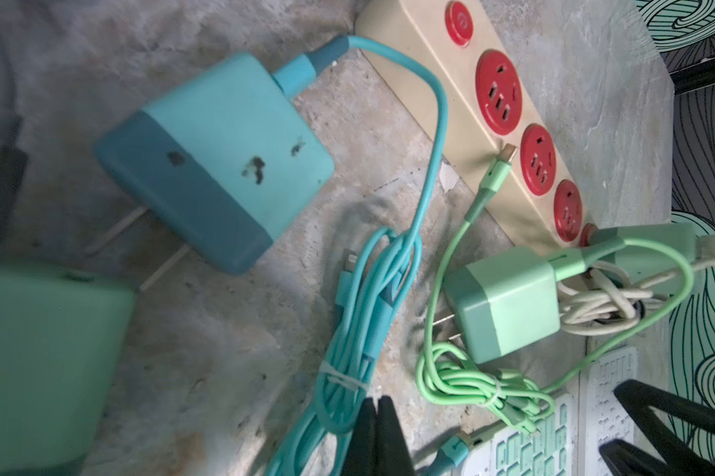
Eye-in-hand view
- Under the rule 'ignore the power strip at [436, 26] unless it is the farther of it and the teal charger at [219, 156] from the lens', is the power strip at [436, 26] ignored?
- no
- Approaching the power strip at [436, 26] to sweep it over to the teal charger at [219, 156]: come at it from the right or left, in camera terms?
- right
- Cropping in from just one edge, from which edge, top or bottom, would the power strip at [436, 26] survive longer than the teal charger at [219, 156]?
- bottom
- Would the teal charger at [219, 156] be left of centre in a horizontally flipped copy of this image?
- no
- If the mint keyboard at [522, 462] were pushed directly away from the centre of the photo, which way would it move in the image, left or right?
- right
